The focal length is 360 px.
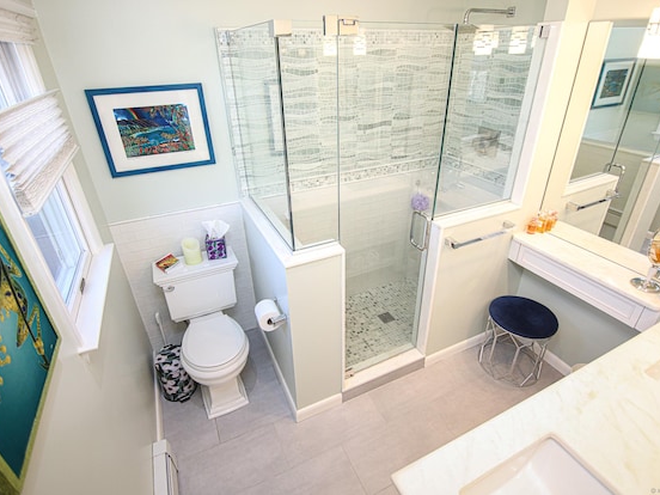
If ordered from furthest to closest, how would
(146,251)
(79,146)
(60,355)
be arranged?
(146,251)
(79,146)
(60,355)

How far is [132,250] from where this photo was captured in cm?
235

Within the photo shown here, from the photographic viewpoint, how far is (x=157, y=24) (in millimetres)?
1931

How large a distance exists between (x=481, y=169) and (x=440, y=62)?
0.78m

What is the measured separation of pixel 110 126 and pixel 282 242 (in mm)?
1165

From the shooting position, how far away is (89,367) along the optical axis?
4.27 ft

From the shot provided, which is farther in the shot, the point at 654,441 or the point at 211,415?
the point at 211,415

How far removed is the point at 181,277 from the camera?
2.31 meters

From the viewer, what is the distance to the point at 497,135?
2321 mm

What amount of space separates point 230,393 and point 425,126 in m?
2.34

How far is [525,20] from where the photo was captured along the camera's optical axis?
273 cm

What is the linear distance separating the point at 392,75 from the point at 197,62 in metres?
1.31

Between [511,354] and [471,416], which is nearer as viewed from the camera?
[471,416]

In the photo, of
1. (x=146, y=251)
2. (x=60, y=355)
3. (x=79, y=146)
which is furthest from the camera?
(x=146, y=251)

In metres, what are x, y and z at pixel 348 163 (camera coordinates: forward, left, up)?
(2.68, -0.14, 0.62)

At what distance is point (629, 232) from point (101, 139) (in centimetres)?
299

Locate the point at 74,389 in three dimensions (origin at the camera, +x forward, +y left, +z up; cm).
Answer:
(111, 78, -43)

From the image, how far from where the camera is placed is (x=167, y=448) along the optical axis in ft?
6.57

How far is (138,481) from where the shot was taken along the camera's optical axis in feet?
5.06

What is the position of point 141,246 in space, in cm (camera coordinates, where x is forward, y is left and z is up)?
(237, 122, 0)

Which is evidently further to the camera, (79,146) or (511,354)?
(511,354)

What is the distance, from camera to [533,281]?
8.42 feet

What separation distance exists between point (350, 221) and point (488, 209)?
0.92 meters
